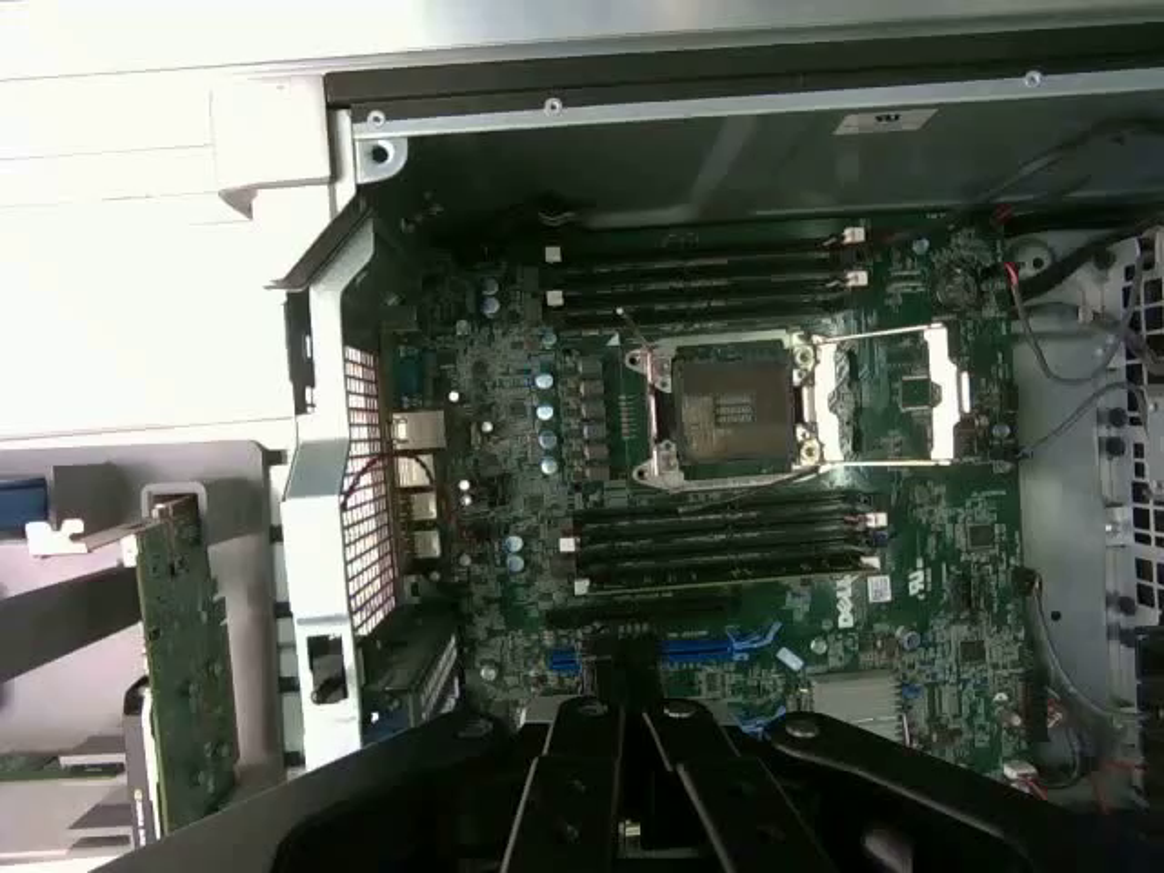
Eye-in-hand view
[INFO] width of the green motherboard at pixel (x=721, y=471): 12.0 in
